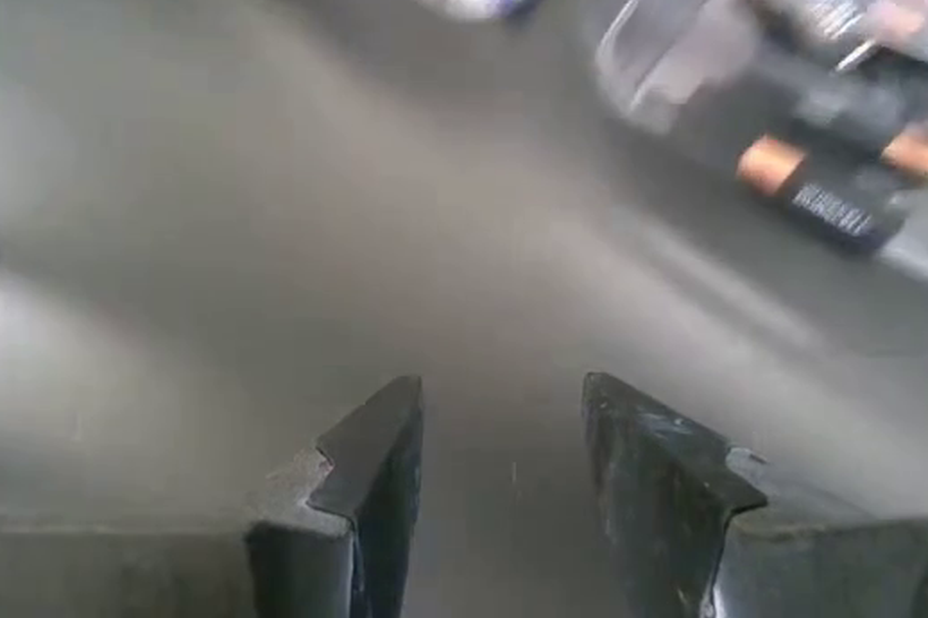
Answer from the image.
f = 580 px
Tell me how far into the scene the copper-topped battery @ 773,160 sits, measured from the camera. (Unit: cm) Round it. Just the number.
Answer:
18
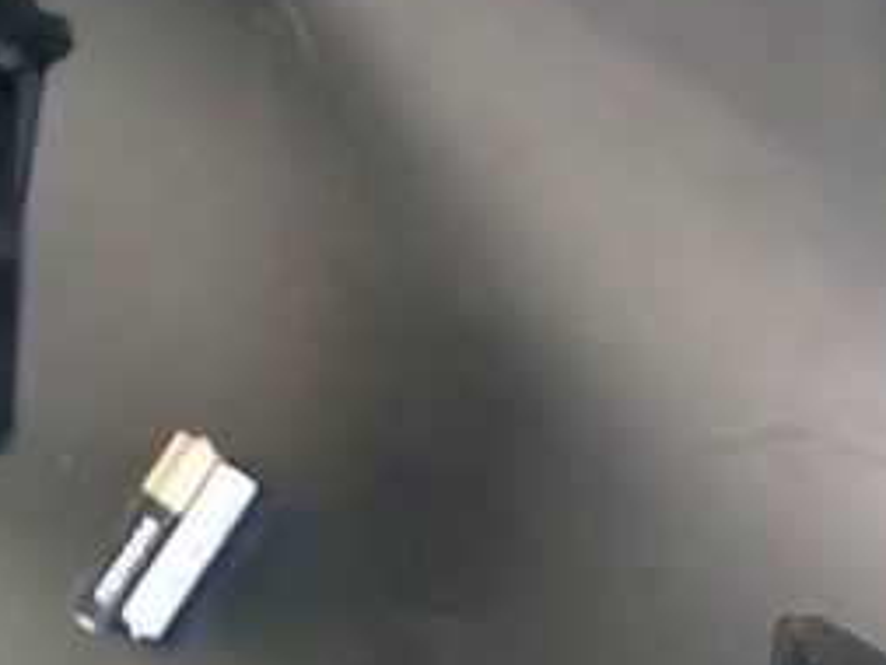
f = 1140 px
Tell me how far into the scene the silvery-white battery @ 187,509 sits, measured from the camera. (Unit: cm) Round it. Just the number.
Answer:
26
